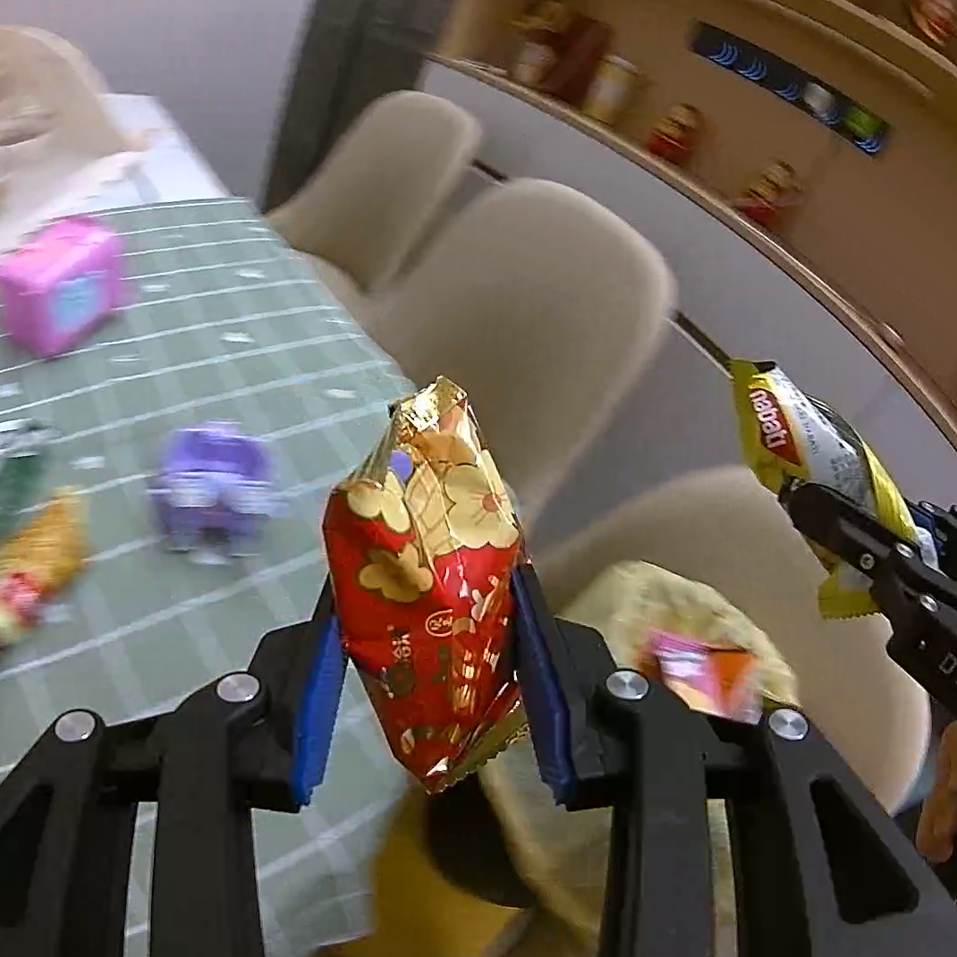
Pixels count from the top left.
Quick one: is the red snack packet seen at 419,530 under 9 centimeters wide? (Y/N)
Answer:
Y
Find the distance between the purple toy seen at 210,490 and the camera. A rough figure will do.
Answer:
27 centimeters
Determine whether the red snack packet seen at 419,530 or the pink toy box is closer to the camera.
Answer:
the red snack packet
